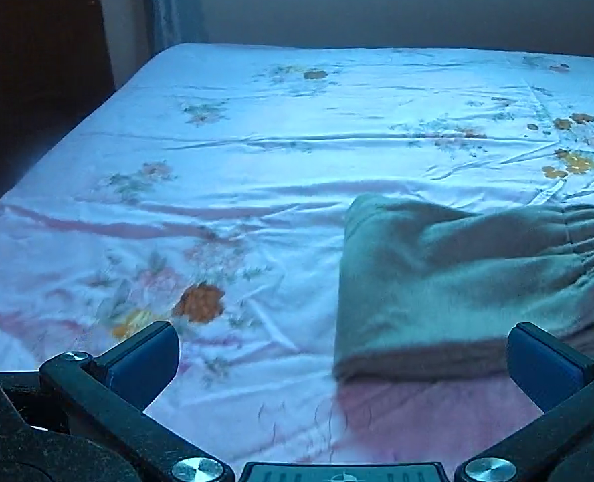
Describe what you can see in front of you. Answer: A bed covered with a pale, wrinkled floral sheet fills most of the view. A folded grey-green cloth item with a gathered edge lies on the right side of it. My two gripper fingers are visible at the bottom, with nothing held between them.
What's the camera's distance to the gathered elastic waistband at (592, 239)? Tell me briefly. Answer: The camera is separated from the gathered elastic waistband at (592, 239) by 43.1 centimeters.
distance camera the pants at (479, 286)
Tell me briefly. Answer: The pants at (479, 286) lies at roughly 44.9 centimeters from the camera.
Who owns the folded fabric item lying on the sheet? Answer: I can't tell from the photo.
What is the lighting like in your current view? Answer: The lighting is rather dim with a bluish tint, and the upper left corner is very dark.
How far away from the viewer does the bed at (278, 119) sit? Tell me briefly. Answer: Measured from the camera, the bed at (278, 119) is 88.0 centimeters away.
